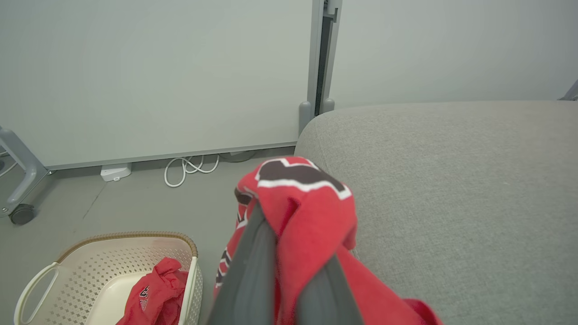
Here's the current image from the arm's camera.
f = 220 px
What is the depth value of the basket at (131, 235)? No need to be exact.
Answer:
Roughly 18 in.
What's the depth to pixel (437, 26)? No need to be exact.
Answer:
Roughly 24 in.
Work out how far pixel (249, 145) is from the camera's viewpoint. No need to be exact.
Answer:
Roughly 32 in.
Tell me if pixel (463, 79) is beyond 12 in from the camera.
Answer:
Yes.
